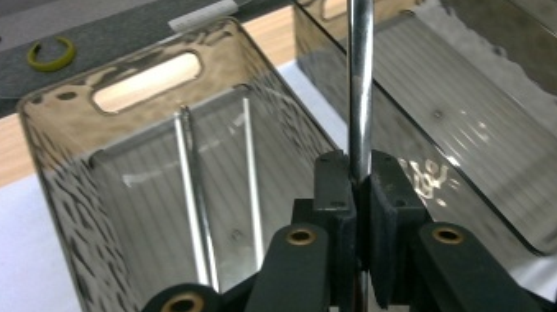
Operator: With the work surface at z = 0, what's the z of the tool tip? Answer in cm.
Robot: The fingertips are 15.9 centimetres off the work surface.
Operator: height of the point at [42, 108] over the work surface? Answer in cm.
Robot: Measured up from the work surface, the point at [42, 108] is at 6.5 centimetres.
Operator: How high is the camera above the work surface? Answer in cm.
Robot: The lens's height over the work surface is 25.9 centimetres.
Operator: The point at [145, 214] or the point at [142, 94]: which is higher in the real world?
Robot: The one that's higher is the point at [142, 94].
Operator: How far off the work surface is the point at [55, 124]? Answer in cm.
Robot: Measured up from the work surface, the point at [55, 124] is at 4.7 centimetres.
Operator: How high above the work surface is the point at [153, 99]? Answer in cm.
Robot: Relative to the work surface, the height of the point at [153, 99] is 2.6 centimetres.
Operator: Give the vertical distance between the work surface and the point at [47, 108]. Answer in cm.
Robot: The point at [47, 108] is 6.2 centimetres above the work surface.
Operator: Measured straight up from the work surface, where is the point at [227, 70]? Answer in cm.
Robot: Relative to the work surface, the height of the point at [227, 70] is 2.5 centimetres.
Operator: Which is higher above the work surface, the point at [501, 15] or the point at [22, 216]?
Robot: Of the point at [501, 15] and the point at [22, 216], the point at [501, 15] is higher.
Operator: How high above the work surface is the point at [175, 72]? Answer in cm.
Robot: Relative to the work surface, the height of the point at [175, 72] is 4.4 centimetres.
